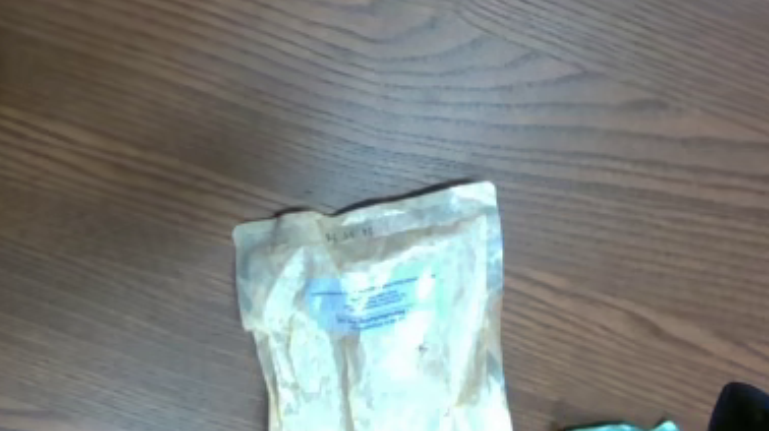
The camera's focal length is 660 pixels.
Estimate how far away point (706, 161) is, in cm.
39.4
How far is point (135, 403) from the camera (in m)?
0.385
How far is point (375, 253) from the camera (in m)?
0.376
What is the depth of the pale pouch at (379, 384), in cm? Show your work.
True span ≈ 13.5 cm
Edge pixels: (270, 398), (502, 369)
Span in pixels = sqrt((502 - 270)^2 + (398 - 369)^2) = 234 px
Distance = focal length * true span / span in pixels = 660 * 13.5 / 234 = 38.1 cm
